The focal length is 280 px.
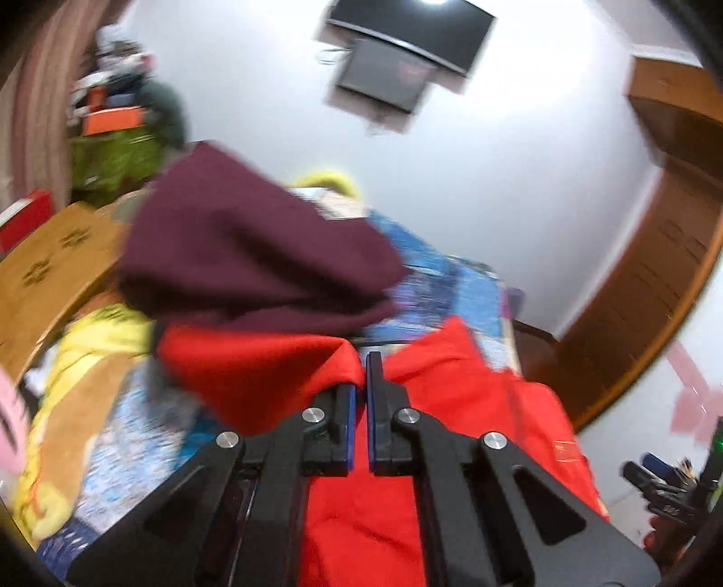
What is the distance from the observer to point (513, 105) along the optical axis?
105.5cm

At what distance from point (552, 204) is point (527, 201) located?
0.203 metres

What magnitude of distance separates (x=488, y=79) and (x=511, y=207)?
74.7cm

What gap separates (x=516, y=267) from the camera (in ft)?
5.380

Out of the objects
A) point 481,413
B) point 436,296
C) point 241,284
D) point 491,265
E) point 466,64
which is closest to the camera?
point 241,284

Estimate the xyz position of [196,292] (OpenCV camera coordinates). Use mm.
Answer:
(-115, 1, 169)

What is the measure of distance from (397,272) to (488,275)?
652 mm

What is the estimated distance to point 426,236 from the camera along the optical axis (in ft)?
5.011

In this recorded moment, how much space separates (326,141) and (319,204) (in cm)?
79.6

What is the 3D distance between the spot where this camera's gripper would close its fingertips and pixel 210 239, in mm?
142

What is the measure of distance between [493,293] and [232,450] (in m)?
0.856

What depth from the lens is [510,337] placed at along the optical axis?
0.775 m

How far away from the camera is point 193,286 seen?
0.544ft

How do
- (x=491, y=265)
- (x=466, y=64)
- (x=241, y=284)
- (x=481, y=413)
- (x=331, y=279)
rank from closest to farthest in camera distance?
(x=241, y=284)
(x=331, y=279)
(x=481, y=413)
(x=466, y=64)
(x=491, y=265)

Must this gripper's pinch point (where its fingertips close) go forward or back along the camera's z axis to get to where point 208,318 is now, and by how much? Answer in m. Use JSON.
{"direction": "forward", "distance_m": 0.050}

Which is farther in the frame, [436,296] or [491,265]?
[491,265]

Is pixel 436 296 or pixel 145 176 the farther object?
pixel 145 176

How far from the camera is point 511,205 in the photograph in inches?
54.88

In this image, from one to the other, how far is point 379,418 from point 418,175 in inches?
56.00

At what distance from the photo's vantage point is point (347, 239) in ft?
0.911

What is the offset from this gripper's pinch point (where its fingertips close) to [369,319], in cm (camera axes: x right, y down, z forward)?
(0.7, -0.8, 14.1)

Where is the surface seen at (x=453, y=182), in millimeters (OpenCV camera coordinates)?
(482, -577, 1336)

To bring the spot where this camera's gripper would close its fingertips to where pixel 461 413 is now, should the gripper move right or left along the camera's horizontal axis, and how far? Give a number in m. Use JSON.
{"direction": "right", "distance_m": 0.139}

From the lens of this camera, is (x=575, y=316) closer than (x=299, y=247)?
No

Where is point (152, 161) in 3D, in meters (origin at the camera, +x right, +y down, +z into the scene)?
(-1.123, -0.691, 1.044)

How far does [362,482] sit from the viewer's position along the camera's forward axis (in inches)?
9.67

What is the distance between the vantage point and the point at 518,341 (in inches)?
72.16
